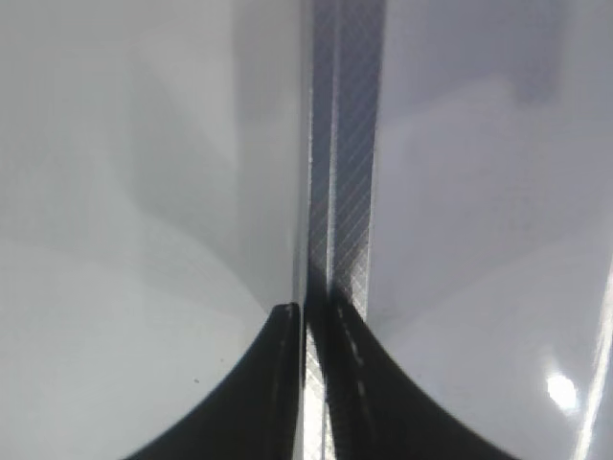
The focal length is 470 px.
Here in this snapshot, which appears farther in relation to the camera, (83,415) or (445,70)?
(83,415)

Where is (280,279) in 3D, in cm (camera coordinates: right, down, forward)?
(-0.7, 1.6, 11.6)

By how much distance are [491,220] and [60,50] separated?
0.345 ft

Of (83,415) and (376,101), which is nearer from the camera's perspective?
(376,101)

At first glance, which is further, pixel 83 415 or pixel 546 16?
pixel 83 415

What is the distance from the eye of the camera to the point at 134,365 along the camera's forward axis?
0.128 meters

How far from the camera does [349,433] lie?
83mm

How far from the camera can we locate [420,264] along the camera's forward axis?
4.49 inches

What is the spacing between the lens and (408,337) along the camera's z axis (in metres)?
0.120

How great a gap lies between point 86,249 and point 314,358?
62 millimetres

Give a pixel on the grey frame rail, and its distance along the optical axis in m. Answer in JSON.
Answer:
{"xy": [345, 172], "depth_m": 0.105}

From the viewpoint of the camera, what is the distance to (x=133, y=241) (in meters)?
0.118

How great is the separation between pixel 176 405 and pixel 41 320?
0.043 metres

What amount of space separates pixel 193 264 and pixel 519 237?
8.1cm

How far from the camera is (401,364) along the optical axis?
123 millimetres

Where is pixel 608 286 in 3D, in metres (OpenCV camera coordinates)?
(0.078, 0.019, 0.123)

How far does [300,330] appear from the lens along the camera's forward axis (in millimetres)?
109

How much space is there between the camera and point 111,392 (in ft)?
0.424
